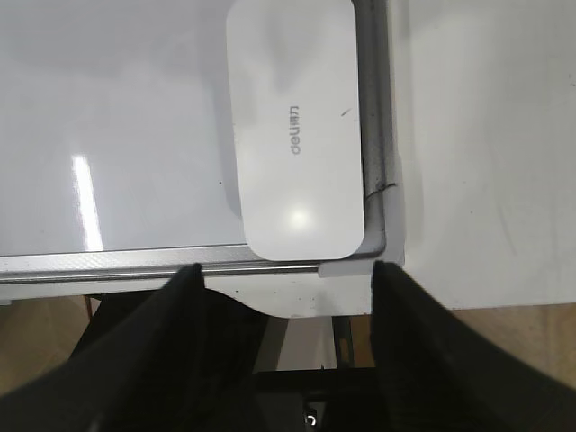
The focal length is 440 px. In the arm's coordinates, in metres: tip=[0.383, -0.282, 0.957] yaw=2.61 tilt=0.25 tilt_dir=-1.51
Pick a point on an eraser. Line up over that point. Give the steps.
Eraser: at (296, 126)
Going straight down, the gripper lands at: (310, 208)
Error right in the picture ≈ -0.008 m
Error up in the picture ≈ 0.041 m
Picture right, in the arm's axes = (cos(yaw), sin(yaw)) = (cos(2.61), sin(2.61)) = (-0.862, 0.507)
Picture up, in the arm's axes = (-sin(yaw), cos(yaw)) = (-0.507, -0.862)
Move = error right × picture right + error up × picture up = -0.008 × (-0.862, 0.507) + 0.041 × (-0.507, -0.862) = (-0.014, -0.039) m
Target = tip + move = (0.383, -0.282) + (-0.014, -0.039) = (0.369, -0.321) m
Length of the move = √((-0.014)² + (-0.039)²) = 0.041 m
Lined up already (within 0.02 m)? 0.041 ≥ 0.02, so no
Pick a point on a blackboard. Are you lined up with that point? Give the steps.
Blackboard: at (136, 108)
Going straight down, the gripper lands at: (310, 208)
Error right in the picture ≈ -0.102 m
Error up in the picture ≈ 0.048 m
Picture right, in the arm's axes = (cos(yaw), sin(yaw)) = (cos(2.61), sin(2.61)) = (-0.862, 0.507)
Picture up, in the arm's axes = (-sin(yaw), cos(yaw)) = (-0.507, -0.862)
Move = error right × picture right + error up × picture up = -0.102 × (-0.862, 0.507) + 0.048 × (-0.507, -0.862) = (0.064, -0.093) m
Target = tip + move = (0.383, -0.282) + (0.064, -0.093) = (0.447, -0.375) m
Length of the move = √(0.064² + (-0.093)²) = 0.113 m
Lined up (within 0.02 m)? 0.113 ≥ 0.02, so no
